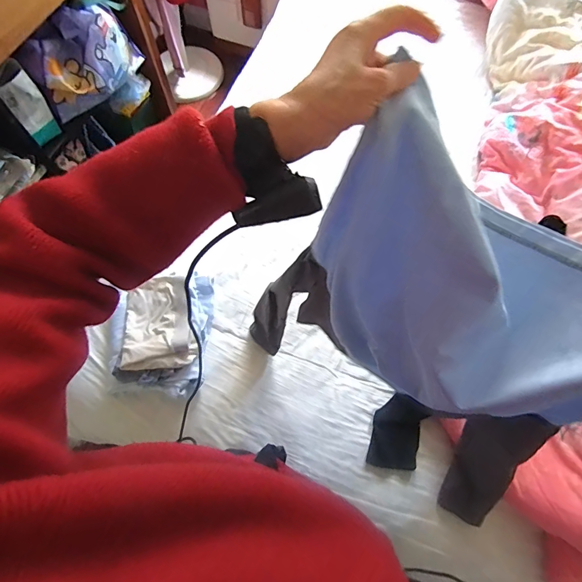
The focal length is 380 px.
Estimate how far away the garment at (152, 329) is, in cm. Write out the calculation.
Edge pixels: (157, 277), (157, 369)
True span ≈ 20.1 cm
Span in the image = 369 - 277 = 92 px
Distance from the camera = focal length × true span / span in the image = 380 × 20.1 / 92 = 83.0 cm
